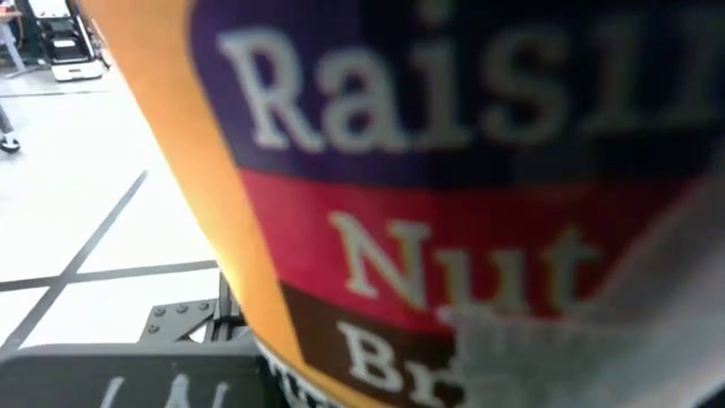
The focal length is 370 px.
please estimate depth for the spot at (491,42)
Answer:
4.3cm.
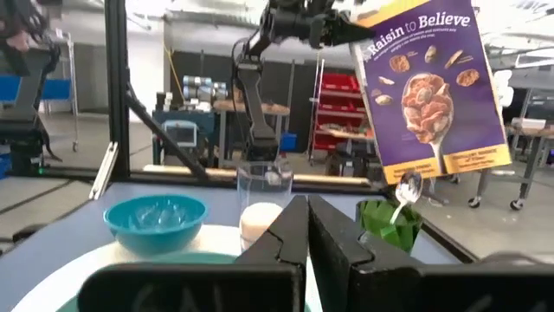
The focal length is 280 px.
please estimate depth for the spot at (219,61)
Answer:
481.9cm.
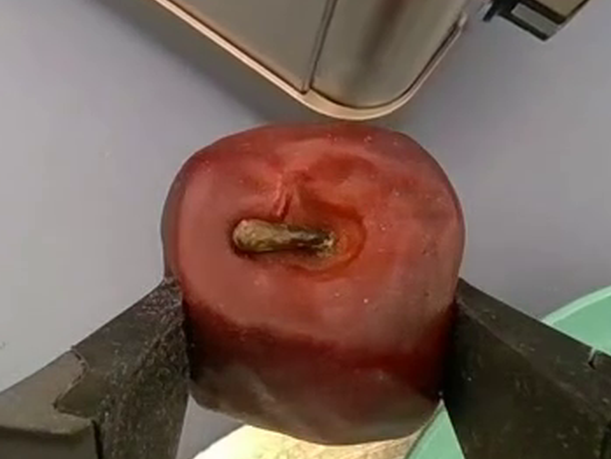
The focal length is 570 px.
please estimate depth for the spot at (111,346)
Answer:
7.4cm.
